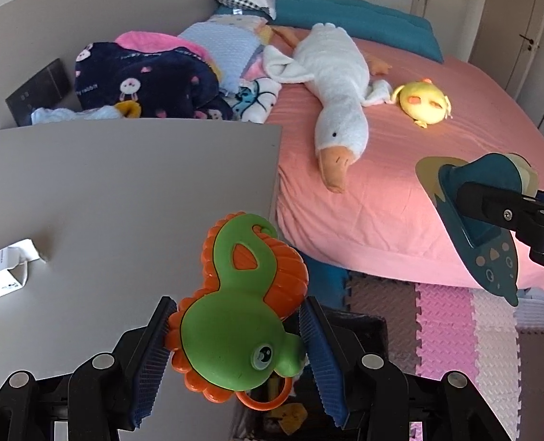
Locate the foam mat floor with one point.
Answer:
[493, 341]

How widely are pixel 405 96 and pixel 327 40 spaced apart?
33.6 centimetres

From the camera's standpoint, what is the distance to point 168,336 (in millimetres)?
92

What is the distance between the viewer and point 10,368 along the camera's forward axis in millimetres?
137

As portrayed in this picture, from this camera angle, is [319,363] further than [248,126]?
No

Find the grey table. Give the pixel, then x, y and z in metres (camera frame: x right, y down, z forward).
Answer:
(104, 202), at (-0.154, -0.019, 0.244)

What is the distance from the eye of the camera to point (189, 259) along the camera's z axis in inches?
8.49

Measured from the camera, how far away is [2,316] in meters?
0.161

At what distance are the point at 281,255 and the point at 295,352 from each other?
38mm

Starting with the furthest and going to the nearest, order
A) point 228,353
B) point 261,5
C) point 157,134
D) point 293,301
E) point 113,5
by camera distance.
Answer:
point 261,5 > point 113,5 > point 157,134 > point 293,301 > point 228,353

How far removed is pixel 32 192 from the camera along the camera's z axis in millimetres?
248

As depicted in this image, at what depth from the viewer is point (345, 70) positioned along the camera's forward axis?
2.728ft

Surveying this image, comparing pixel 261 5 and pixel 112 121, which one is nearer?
pixel 112 121

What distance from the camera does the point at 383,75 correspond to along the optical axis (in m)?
1.109

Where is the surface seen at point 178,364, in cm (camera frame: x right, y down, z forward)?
(-3.1, 4.9, 8.8)

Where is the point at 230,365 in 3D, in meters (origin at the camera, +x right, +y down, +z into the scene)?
(-0.012, 0.046, 0.085)

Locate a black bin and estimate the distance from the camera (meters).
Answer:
(317, 429), 0.670 meters

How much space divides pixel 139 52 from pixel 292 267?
1.916 ft

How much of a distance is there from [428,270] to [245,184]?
91.6 cm

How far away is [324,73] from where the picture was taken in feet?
2.746
